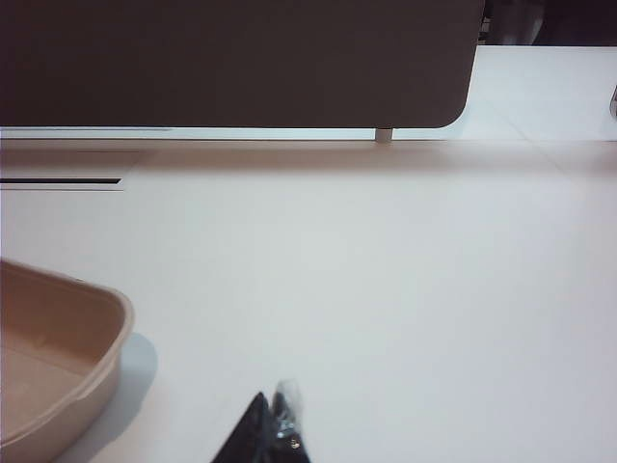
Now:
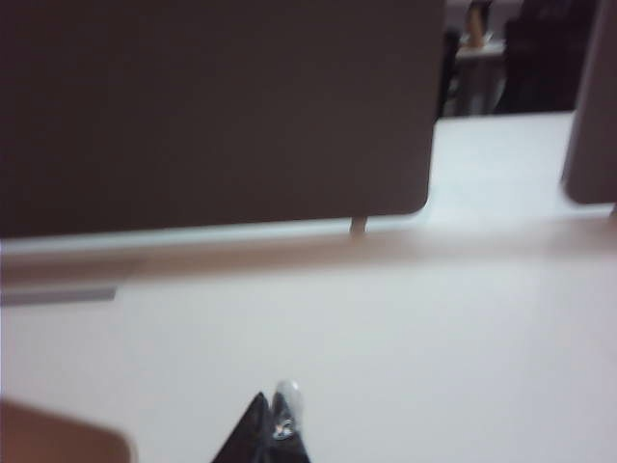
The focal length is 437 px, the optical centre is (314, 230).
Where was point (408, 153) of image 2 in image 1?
[450, 46]
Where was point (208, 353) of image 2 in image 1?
[216, 239]
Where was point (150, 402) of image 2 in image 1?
[151, 280]
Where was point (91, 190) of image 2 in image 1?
[93, 67]
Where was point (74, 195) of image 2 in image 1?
[76, 72]
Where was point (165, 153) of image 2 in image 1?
[175, 27]
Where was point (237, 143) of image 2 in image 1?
[257, 19]
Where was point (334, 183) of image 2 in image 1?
[362, 78]
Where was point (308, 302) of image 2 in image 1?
[326, 200]
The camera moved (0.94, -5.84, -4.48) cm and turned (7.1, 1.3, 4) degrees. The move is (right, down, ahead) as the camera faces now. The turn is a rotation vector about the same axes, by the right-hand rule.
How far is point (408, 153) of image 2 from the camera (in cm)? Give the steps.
Same point in image 1: (450, 46)
Lens distortion: small
Without the rotation = (450, 46) rotated by (-7.1, -1.3, -4) degrees = (423, 100)
Parallax in y = 100 - 153 = -53 px
Pixels from centre = 100 - 230 = -130 px
Depth = (focal length × move down - pixels from centre × move ahead) / parallax = (437 × (-5.84) - (-130) × (-4.48)) / (-53) = (-2552.08 - 582.4) / (-53) = -3134.48 / (-53) = 59.1 cm
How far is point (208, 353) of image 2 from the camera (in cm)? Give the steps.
Same point in image 1: (216, 239)
Lens distortion: small
Without the rotation = (216, 239) rotated by (-7.1, -1.3, -4) degrees = (207, 301)
Parallax in y = 301 - 353 = -52 px
Pixels from centre = 301 - 230 = 71 px
Depth = (focal length × move down - pixels from centre × move ahead) / parallax = (437 × (-5.84) - 71 × (-4.48)) / (-52) = (-2552.08 - (-318.08)) / (-52) = -2234 / (-52) = 43.0 cm
